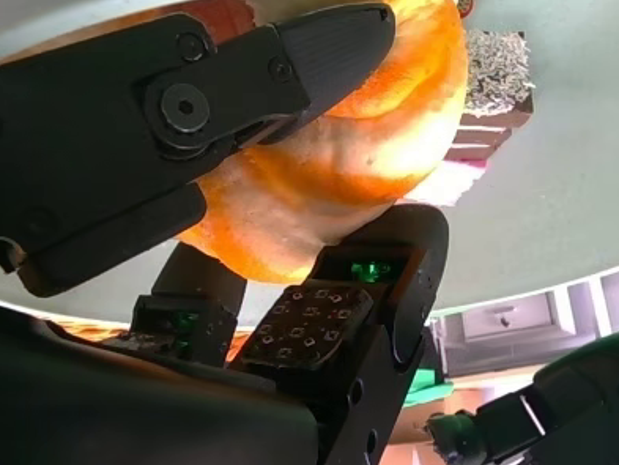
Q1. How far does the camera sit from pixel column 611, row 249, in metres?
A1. 0.188 metres

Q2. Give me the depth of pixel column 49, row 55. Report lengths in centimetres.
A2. 7.2 centimetres

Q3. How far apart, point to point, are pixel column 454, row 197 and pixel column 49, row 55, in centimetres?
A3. 15.9 centimetres

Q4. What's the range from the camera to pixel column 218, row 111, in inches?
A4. 3.2 inches

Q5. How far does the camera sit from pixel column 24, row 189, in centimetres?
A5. 7.0 centimetres

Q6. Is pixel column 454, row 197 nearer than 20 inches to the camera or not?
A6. yes

